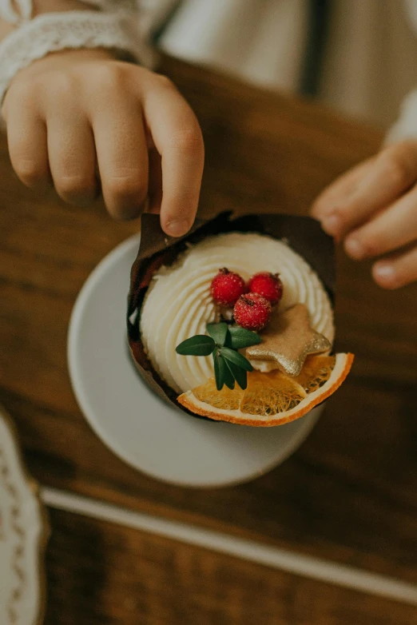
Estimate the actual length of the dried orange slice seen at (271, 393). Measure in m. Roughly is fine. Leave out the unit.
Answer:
0.06
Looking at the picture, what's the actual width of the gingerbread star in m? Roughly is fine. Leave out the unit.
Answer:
0.03
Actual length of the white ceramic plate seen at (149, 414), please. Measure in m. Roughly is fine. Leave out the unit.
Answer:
0.11
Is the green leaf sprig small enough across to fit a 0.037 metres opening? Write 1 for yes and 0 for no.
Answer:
1
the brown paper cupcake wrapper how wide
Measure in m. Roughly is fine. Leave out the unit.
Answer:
0.09
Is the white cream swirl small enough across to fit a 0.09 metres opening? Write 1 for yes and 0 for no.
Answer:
1
